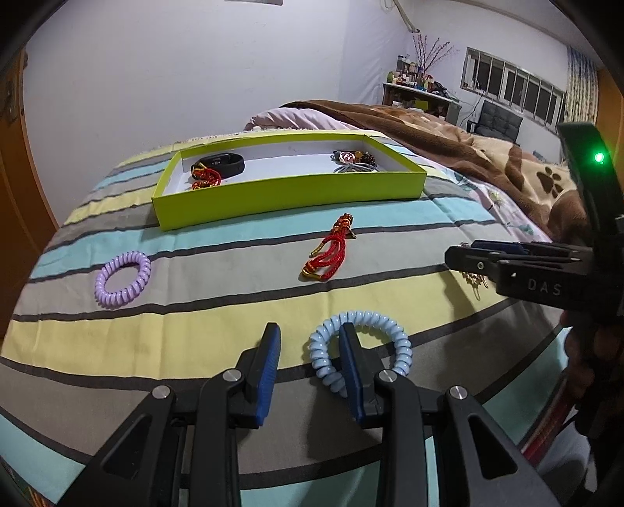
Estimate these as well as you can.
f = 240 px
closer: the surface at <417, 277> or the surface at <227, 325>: surface at <227, 325>
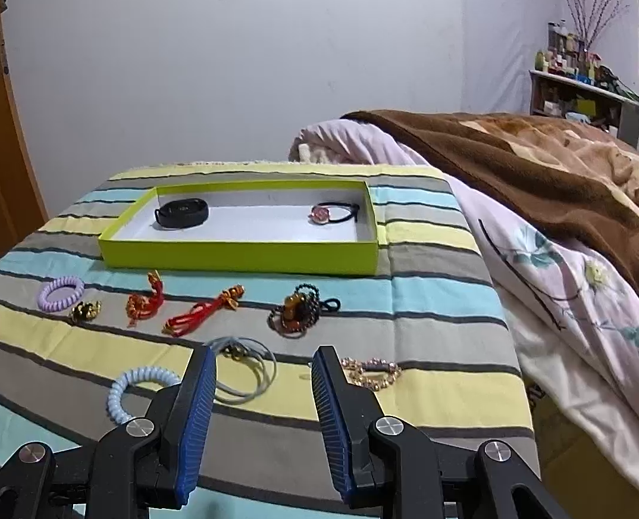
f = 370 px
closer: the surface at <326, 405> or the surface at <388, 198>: surface at <326, 405>
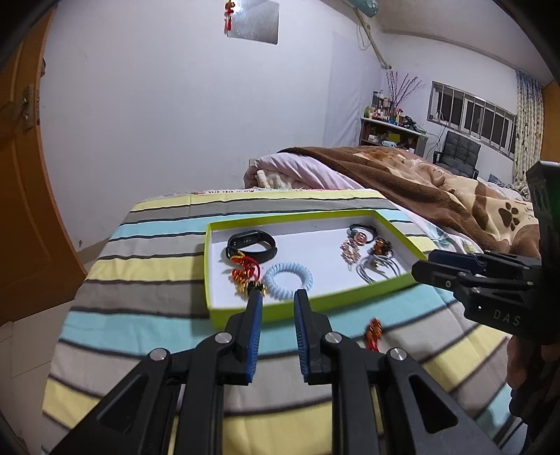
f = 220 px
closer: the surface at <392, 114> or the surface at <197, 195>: surface at <197, 195>
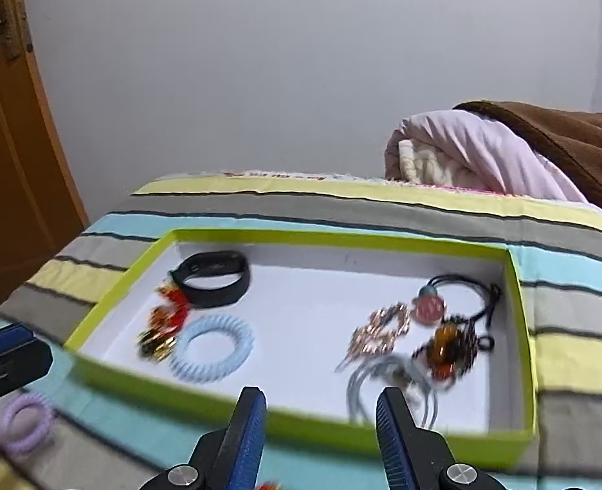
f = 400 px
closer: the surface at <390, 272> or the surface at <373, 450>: surface at <373, 450>
